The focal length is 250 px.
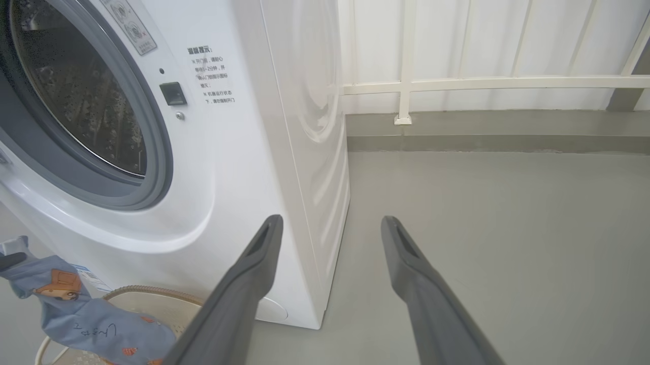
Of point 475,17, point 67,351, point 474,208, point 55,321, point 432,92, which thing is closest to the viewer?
point 55,321

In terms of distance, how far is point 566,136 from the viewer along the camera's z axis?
881 mm

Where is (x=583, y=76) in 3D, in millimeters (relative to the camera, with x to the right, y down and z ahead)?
(972, -471, 877)

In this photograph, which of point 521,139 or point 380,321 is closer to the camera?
point 380,321

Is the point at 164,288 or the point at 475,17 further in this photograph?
the point at 475,17

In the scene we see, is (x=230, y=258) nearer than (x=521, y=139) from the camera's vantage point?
Yes

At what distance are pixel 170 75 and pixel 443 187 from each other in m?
0.824

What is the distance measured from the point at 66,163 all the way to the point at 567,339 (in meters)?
0.954

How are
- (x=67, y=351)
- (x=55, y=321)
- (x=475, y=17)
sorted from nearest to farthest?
(x=55, y=321) < (x=67, y=351) < (x=475, y=17)

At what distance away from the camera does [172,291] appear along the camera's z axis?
0.465 m

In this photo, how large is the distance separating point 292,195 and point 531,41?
3.688 ft

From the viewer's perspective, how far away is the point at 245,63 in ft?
0.676

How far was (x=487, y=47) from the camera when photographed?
2.990 ft

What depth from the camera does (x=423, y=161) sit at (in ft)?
3.260

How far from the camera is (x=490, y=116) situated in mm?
1092

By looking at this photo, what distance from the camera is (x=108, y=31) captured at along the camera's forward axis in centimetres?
22.9

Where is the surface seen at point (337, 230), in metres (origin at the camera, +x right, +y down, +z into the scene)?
(0.035, 0.072, 0.635)

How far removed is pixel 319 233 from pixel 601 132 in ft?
3.791

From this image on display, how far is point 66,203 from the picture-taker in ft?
1.406

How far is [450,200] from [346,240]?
1.198 feet

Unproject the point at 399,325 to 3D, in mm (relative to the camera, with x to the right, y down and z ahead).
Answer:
(155, 252, 505)

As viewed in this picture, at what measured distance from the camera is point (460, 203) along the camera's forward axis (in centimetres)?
77.1

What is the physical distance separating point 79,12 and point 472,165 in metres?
1.060
